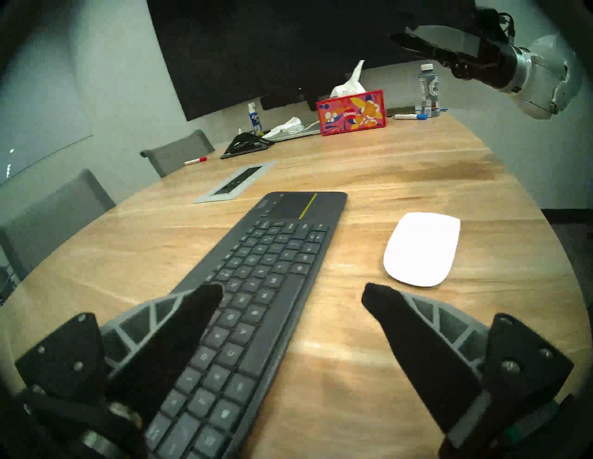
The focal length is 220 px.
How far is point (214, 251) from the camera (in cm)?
26.4
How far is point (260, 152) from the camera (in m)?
0.862
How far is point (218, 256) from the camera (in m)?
0.254
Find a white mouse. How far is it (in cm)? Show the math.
Location: (421, 248)
Endpoints: (388, 241), (454, 255)
Size in the image = sqrt((454 - 388)^2 + (255 - 241)^2) = 67 px
Physical size ≈ 6.1 cm
Distance from the camera = focal length * physical size / size in the image = 220 * 6.1 / 67 = 20.0 cm
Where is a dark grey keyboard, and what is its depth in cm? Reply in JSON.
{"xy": [257, 272], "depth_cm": 21.7}
